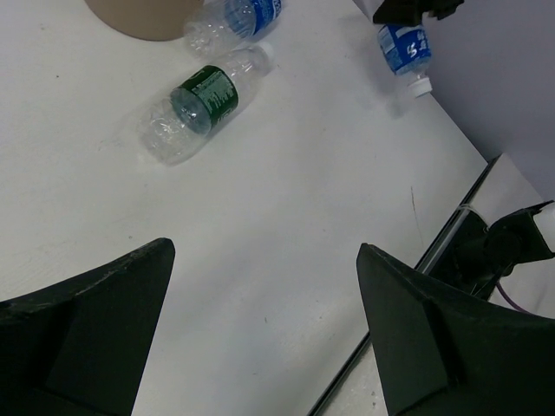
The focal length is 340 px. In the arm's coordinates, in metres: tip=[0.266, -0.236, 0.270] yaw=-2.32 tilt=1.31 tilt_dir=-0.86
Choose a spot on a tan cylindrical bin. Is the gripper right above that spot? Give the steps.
Tan cylindrical bin: pixel (143, 19)
Where the gripper would land: (181, 312)
Gap right in the image ≈ -0.095 m
Gap up in the image ≈ 0.344 m
Image right, in the arm's axes = (cos(yaw), sin(yaw)) = (cos(-2.32), sin(-2.32)) = (-0.681, -0.732)
Image up, in the arm's axes = (-sin(yaw), cos(yaw)) = (0.732, -0.681)
Move = gap right * image right + gap up * image up = -0.095 * (-0.681, -0.732) + 0.344 * (0.732, -0.681) = (0.317, -0.165) m
Goal = tip + move = (0.266, -0.236) + (0.317, -0.165) = (0.583, -0.401) m
Distance to move = sqrt(0.317^2 + (-0.165)^2) = 0.357 m
Lined up (within 0.02 m)? 0.357 >= 0.02, so no
